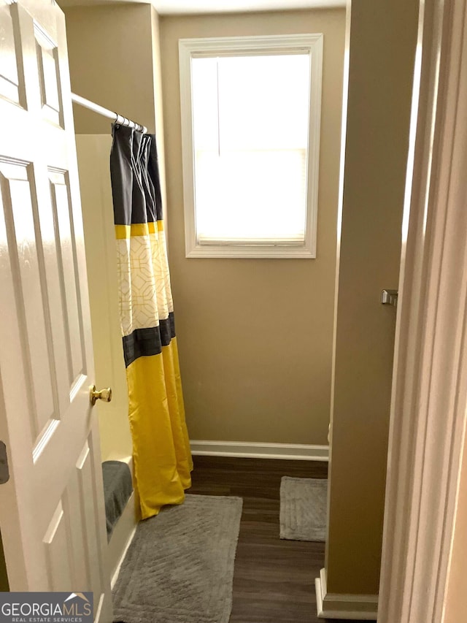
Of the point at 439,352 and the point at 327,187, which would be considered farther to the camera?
the point at 327,187

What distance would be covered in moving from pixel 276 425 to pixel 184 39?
90.1 inches

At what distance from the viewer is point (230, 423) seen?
3.07 metres

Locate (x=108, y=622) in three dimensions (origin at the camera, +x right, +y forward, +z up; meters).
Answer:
(-0.45, 1.75, -1.12)

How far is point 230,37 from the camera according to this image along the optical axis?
258 centimetres

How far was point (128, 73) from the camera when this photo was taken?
248cm

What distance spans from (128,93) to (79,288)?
1.50 metres

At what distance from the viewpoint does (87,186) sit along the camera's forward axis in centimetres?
240

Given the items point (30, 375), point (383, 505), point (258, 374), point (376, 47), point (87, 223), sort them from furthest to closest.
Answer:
1. point (258, 374)
2. point (87, 223)
3. point (383, 505)
4. point (376, 47)
5. point (30, 375)

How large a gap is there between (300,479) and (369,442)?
116 cm

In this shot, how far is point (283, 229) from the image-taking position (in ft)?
9.18

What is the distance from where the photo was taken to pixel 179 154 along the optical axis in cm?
275

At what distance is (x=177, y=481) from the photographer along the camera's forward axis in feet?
8.43

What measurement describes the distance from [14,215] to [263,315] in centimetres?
202

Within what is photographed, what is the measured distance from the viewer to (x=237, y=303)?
2891mm

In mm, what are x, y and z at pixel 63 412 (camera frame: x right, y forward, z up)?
(-455, 1291, -269)

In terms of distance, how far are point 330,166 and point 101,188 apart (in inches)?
48.5

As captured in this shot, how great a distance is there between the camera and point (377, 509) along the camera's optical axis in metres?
1.84

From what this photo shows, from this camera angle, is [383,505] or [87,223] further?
[87,223]

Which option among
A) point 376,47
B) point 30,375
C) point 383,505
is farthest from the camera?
point 383,505

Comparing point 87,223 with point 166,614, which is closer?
point 166,614

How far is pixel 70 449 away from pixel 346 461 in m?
1.01

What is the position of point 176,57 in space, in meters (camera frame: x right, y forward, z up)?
(-0.31, 2.62, 1.38)
